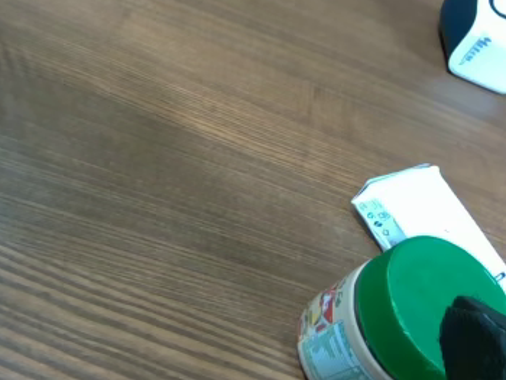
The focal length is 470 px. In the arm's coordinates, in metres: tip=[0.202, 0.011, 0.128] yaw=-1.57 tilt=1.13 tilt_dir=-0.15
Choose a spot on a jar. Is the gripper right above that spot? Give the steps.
Jar: at (370, 359)
Going straight down, the gripper lands: below the image
Gap right in the image: about 0.103 m
Gap up in the image: about 0.022 m
Image right, in the arm's axes = (cos(yaw), sin(yaw)) = (cos(-1.57), sin(-1.57)) = (0.001, -1.000)
Image up, in the arm's axes = (-sin(yaw), cos(yaw)) = (1.000, 0.001)
Move = gap right * image right + gap up * image up = 0.103 * (0.001, -1.000) + 0.022 * (1.000, 0.001) = (0.022, -0.103) m
Goal = tip + move = (0.202, 0.011) + (0.022, -0.103) = (0.224, -0.092) m
Distance to move = sqrt(0.022^2 + (-0.103)^2) = 0.105 m
Lined up (within 0.02 m)? 0.105 >= 0.02, so no
